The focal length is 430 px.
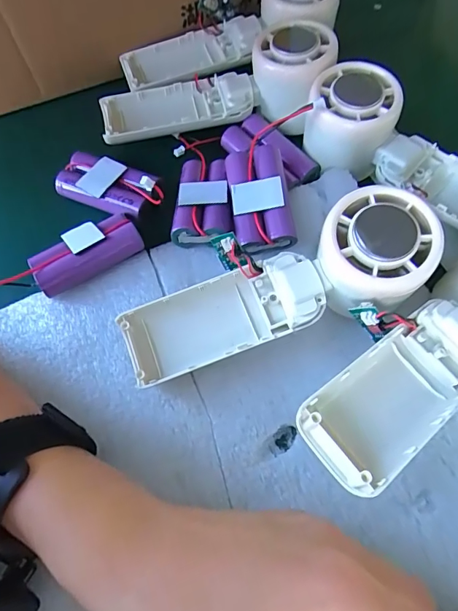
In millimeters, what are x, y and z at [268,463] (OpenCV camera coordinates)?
(20, 80, 219)

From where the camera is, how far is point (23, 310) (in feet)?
0.859

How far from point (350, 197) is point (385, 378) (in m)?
0.089

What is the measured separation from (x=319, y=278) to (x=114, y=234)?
5.00 inches

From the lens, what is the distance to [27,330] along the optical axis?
0.256m

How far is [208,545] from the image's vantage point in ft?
0.497

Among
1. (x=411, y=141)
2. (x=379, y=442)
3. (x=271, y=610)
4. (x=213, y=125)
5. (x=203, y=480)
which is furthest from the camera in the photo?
(x=213, y=125)

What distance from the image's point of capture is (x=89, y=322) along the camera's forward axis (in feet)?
0.825

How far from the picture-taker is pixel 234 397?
232 mm

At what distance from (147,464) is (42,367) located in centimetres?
8.2

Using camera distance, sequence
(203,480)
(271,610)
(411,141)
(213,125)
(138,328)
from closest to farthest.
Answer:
(271,610) < (203,480) < (138,328) < (411,141) < (213,125)

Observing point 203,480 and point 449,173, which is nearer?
point 203,480

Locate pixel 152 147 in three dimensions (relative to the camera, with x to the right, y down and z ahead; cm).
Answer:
(-5.5, -11.4, 31.5)

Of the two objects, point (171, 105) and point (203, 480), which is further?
point (171, 105)

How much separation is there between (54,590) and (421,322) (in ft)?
0.690

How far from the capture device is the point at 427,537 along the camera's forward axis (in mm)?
202

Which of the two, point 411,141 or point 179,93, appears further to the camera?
point 179,93

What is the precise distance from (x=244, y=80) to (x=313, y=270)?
0.164 meters

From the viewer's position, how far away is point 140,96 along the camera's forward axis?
0.318m

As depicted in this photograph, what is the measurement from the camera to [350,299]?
21.9 centimetres

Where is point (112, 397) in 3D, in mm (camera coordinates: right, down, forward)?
(-63, 49, 234)

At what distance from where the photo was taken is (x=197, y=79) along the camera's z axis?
31.8 centimetres

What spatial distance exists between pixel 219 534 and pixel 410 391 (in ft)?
0.348
